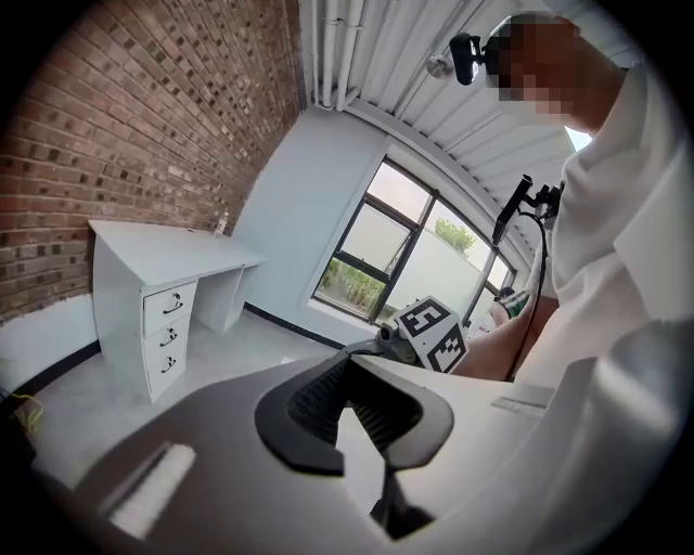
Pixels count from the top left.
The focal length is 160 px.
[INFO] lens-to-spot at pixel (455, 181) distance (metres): 1.9
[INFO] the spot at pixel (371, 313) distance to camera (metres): 2.4
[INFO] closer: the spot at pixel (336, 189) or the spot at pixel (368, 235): spot at pixel (336, 189)
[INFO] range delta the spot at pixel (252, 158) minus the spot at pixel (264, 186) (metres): -0.4
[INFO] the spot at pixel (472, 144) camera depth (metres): 1.4
